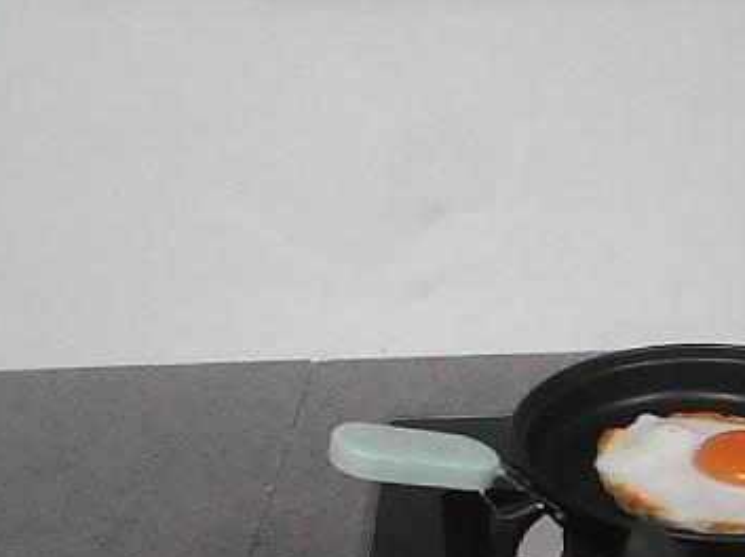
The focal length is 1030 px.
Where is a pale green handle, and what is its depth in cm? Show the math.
Pixel: (387, 454)
Opposite edges: (329, 447), (501, 466)
Apparent span = √((501 - 329)² + (466 - 447)²) = 173 px
Actual span ≈ 6.5 cm
Depth = focal length · actual span / apparent span = 1030 · 6.5 / 173 = 38.7 cm
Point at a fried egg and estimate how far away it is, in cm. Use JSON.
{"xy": [705, 471], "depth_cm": 42.7}
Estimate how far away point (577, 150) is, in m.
0.658
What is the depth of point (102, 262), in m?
0.687
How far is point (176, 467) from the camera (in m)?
0.598
